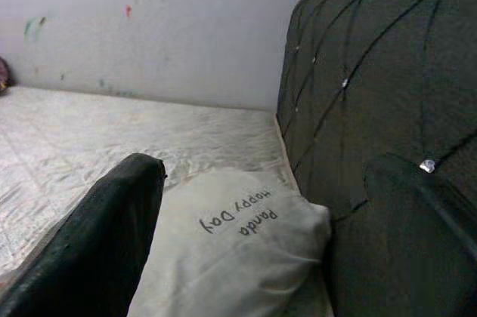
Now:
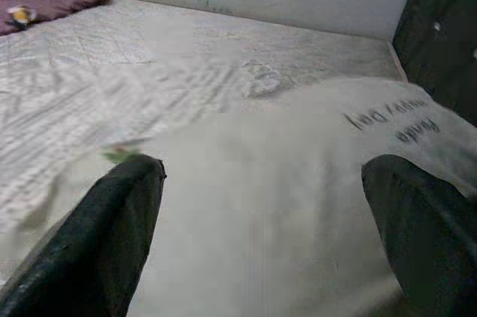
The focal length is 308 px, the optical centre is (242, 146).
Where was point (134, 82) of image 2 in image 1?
[30, 186]
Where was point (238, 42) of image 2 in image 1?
[139, 127]
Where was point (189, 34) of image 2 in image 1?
[91, 123]
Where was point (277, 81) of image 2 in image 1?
[174, 165]
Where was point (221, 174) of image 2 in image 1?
hidden
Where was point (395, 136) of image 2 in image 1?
[238, 232]
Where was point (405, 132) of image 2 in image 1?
[246, 226]
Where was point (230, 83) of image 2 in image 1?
hidden
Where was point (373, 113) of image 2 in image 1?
[223, 213]
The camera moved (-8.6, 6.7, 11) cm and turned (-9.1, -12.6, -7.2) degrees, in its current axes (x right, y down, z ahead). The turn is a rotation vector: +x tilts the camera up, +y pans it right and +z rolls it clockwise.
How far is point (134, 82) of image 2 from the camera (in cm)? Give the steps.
In image 1: (30, 186)
Lens distortion: small
With the camera's turn undone = (30, 186) rotated by (9.1, 12.6, 7.2) degrees = (118, 115)
Parallax in y = 115 - 82 = 33 px
Pixels from centre = 115 - 146 = -31 px
Depth = (focal length · move down - pixels from centre · move ahead) / parallax = (308 · 6.7 - (-31) · 11) / 33 = (2063.6 - (-341)) / 33 = 2404.6 / 33 = 72.9 cm
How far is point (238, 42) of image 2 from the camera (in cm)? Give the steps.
In image 1: (139, 127)
Lens distortion: small
With the camera's turn undone = (139, 127) rotated by (9.1, 12.6, 7.2) degrees = (215, 71)
Parallax in y = 71 - 42 = 29 px
Pixels from centre = 71 - 146 = -75 px
Depth = (focal length · move down - pixels from centre · move ahead) / parallax = (308 · 6.7 - (-75) · 11) / 29 = (2063.6 - (-825)) / 29 = 2888.6 / 29 = 99.6 cm
